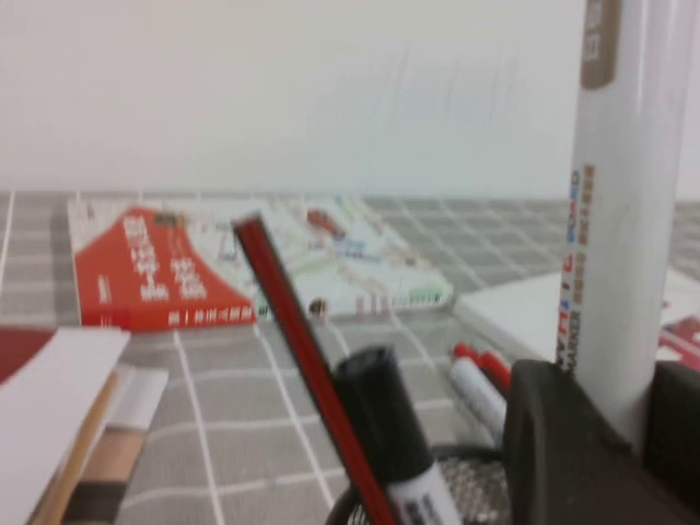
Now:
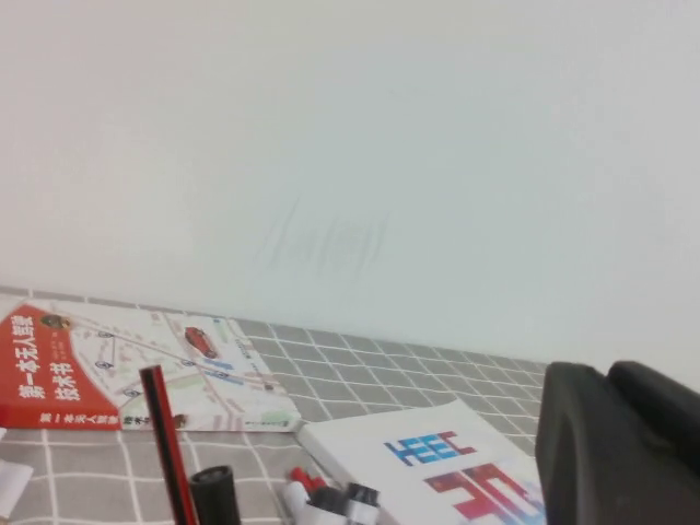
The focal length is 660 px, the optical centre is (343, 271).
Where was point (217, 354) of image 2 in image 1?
[345, 235]
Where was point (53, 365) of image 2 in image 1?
[173, 264]
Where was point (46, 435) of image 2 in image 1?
[178, 336]
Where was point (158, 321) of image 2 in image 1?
[276, 207]
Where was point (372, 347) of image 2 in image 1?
[518, 209]
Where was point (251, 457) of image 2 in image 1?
[404, 339]
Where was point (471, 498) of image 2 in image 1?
[678, 356]
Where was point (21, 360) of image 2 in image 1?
[138, 261]
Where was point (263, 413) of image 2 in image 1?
[409, 290]
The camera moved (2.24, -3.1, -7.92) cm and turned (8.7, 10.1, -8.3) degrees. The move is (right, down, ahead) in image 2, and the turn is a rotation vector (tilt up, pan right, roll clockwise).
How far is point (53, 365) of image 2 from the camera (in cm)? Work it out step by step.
In image 1: (173, 264)
Lens distortion: small
With the camera's turn undone = (173, 264) rotated by (-8.7, -10.1, 8.3) degrees = (36, 332)
Disparity in y = 332 - 365 = -33 px
Pixels from centre = 332 - 271 = 61 px
Depth = (focal length * move down - pixels from centre * move ahead) / disparity = (660 * (-3.1) - 61 * (-7.92)) / (-33) = (-2046 - (-483.12)) / (-33) = -1562.88 / (-33) = 47.4 cm
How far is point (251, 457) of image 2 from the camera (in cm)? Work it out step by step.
In image 1: (404, 339)
Lens distortion: small
With the camera's turn undone = (404, 339) rotated by (-8.7, -10.1, 8.3) degrees = (269, 443)
Disparity in x = 269 - 251 = 18 px
Pixels from centre = 269 - 343 = -74 px
Depth = (focal length * move right - pixels from centre * move ahead) / disparity = (660 * 2.24 - (-74) * (-7.92)) / 18 = (1478.4 - 586.08) / 18 = 892.32 / 18 = 49.6 cm
